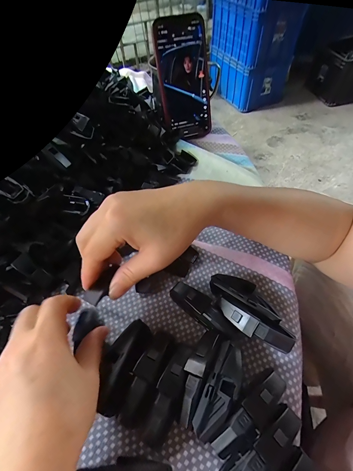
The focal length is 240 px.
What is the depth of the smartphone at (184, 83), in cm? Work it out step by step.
Edge pixels: (176, 14), (190, 138)
Physical size parallel to the image plane ≈ 19.1 cm
Apparent size = sqrt((190 - 176)^2 + (138 - 14)^2) = 125 px
Distance from the camera = focal length * physical size / apparent size = 240 * 19.1 / 125 = 36.7 cm
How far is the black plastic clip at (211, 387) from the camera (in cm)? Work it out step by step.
Edge pixels: (229, 340), (187, 428)
Physical size parallel to the image plane ≈ 7.9 cm
Apparent size = sqrt((229 - 187)^2 + (428 - 340)^2) = 98 px
Distance from the camera = focal length * physical size / apparent size = 240 * 7.9 / 98 = 19.3 cm
